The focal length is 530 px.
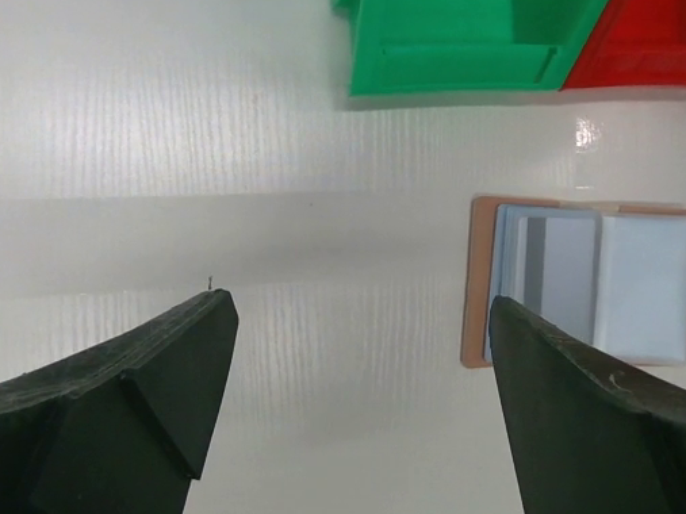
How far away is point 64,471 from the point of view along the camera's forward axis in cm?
7.4

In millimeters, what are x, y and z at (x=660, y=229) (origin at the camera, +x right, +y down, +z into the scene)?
(211, -19, 337)

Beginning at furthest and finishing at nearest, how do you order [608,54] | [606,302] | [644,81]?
[606,302], [644,81], [608,54]

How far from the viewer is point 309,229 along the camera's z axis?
0.965 feet

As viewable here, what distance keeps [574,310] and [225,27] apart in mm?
264

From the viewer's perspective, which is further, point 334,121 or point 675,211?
point 675,211

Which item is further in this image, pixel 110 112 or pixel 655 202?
pixel 655 202

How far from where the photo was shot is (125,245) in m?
0.277

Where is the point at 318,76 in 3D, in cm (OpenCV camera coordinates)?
(-1.4, -9.9, 28.7)

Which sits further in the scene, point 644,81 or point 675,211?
point 675,211

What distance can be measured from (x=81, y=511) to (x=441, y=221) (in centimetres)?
25.6

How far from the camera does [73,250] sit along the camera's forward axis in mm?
273

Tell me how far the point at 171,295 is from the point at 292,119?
0.373ft

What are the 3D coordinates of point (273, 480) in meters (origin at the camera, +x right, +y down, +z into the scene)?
(-0.040, 0.128, 0.307)

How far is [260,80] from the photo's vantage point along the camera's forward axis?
281mm

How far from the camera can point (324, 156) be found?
11.47 inches

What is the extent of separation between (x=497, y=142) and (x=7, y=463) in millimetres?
295

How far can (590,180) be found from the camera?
32.7cm

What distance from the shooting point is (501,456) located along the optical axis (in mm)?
335

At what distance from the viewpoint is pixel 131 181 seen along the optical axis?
10.81 inches

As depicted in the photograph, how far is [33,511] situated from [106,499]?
17mm

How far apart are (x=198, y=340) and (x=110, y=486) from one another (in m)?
0.042

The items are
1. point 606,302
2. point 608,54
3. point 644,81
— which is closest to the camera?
point 608,54
